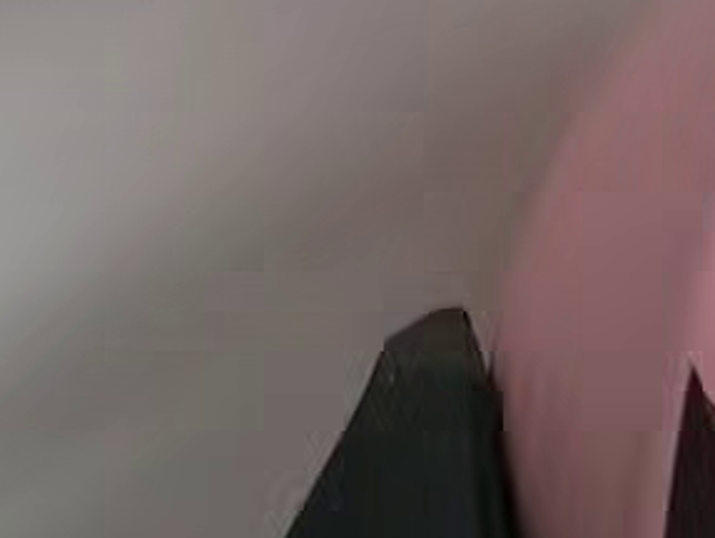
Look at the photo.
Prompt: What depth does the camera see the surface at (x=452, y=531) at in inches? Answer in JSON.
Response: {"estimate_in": 2.5}

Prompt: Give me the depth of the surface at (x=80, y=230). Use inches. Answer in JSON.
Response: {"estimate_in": 4.7}

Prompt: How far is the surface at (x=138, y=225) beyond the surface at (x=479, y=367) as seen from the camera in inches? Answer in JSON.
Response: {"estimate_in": 1.8}

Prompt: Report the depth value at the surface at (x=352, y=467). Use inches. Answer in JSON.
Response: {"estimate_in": 2.7}

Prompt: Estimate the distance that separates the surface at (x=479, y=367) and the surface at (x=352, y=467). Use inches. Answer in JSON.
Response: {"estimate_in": 0.5}

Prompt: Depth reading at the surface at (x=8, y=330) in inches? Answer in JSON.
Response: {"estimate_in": 4.5}

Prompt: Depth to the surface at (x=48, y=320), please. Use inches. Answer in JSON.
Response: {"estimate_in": 4.6}

